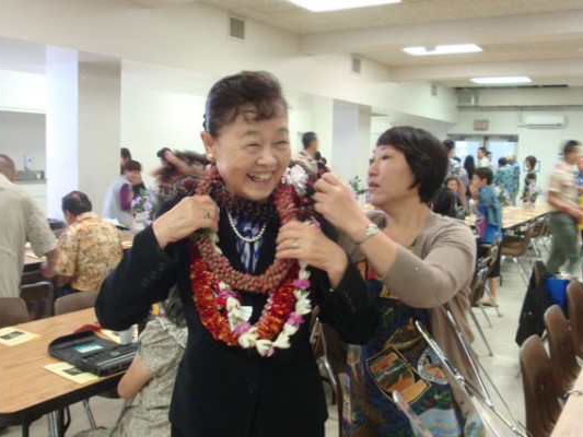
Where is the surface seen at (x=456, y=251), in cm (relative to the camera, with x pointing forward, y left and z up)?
(134, -40, -8)

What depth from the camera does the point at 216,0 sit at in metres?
6.07

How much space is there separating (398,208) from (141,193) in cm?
422

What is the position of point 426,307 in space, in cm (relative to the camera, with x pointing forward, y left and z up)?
(126, -31, -20)

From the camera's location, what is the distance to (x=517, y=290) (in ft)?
23.7

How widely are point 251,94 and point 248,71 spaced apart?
0.07m

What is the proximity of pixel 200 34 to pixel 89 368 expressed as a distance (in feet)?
16.2

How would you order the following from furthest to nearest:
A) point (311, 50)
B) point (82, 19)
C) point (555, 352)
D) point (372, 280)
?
point (311, 50), point (82, 19), point (555, 352), point (372, 280)

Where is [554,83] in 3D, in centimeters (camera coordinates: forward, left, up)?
(1274, -604, 311)

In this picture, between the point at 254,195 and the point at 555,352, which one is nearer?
the point at 254,195

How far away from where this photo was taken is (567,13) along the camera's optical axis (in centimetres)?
619

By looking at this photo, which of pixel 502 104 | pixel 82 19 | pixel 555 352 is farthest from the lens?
pixel 502 104

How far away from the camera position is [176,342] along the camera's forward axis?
1.88m

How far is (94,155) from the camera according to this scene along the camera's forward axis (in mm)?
5693

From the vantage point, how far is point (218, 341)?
112 centimetres

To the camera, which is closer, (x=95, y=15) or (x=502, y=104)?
(x=95, y=15)

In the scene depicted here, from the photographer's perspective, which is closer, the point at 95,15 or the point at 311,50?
the point at 95,15

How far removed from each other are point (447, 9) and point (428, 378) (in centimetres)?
570

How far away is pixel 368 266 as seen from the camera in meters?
1.43

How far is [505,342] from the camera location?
16.8 ft

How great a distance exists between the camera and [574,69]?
9.33m

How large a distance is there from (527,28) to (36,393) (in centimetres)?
643

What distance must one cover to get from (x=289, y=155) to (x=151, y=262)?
0.35 m
